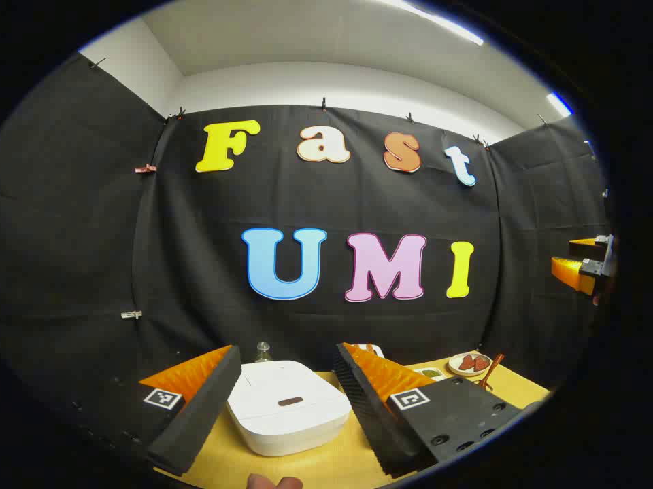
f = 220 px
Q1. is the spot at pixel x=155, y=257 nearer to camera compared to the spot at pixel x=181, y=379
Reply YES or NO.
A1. NO

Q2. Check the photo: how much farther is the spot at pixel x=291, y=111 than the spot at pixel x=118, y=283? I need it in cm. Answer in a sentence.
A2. Along the depth axis, the spot at pixel x=291, y=111 lies beyond the spot at pixel x=118, y=283 by 33.3cm.

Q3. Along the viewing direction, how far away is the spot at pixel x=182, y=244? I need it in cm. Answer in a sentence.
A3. In camera coordinates, the spot at pixel x=182, y=244 has a depth of 74.9cm.

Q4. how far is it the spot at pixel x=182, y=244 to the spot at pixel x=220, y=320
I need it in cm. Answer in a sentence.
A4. A straight line from the spot at pixel x=182, y=244 to the spot at pixel x=220, y=320 would be 39.6cm long.

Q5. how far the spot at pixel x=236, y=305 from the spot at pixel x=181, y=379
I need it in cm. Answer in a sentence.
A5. The distance separating the spot at pixel x=236, y=305 and the spot at pixel x=181, y=379 is roughly 80.3cm.

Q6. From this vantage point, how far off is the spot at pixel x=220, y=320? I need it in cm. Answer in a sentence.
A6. The z-distance from the camera to the spot at pixel x=220, y=320 is 76.2cm.

